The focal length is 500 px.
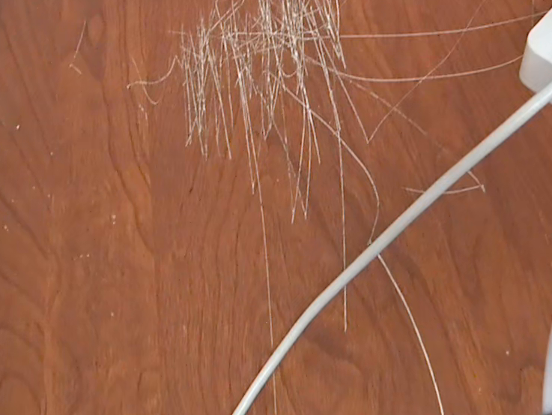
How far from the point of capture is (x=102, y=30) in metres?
0.40

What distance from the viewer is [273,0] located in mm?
360

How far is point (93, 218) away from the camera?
33.3 cm

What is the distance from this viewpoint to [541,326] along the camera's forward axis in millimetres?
224

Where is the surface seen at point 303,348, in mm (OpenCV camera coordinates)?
(16, 65, 260)

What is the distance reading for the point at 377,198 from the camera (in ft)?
0.90

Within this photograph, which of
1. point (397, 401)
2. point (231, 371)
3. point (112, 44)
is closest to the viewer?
point (397, 401)

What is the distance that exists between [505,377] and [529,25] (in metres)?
0.20

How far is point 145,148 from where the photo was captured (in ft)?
1.12

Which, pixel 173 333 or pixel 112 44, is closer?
pixel 173 333

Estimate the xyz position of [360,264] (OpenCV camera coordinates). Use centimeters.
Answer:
(4.2, 2.5, 24.2)

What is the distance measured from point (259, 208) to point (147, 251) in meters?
0.07

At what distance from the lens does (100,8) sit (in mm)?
414

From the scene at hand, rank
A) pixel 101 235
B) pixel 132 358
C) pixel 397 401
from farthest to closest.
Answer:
pixel 101 235, pixel 132 358, pixel 397 401

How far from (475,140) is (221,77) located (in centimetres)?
17.3

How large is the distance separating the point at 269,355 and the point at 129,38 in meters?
0.25

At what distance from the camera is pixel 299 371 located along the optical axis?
257 mm

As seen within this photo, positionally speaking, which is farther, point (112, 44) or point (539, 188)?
point (112, 44)

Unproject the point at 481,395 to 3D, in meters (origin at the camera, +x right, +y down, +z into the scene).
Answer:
(0.094, 0.079, 0.224)

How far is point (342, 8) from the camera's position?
1.104 feet

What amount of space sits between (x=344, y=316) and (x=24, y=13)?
357mm

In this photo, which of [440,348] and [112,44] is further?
[112,44]

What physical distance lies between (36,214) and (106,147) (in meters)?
0.06
